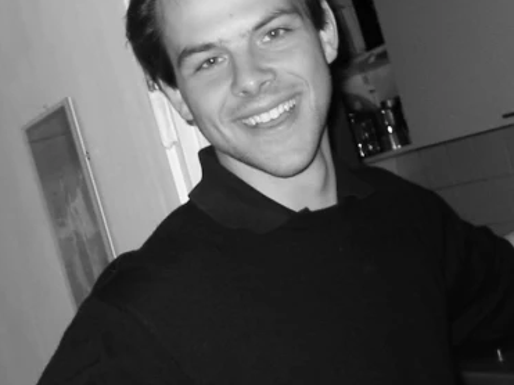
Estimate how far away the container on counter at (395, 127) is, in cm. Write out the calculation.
Edge pixels: (386, 99), (398, 149)
True size ≈ 19.1 cm
Size in the image = sqrt((398 - 386)^2 + (149 - 99)^2) = 51 px
Focal length ≈ 880 px
Depth = focal length * true size / size in the image = 880 * 19.1 / 51 = 329.6 cm
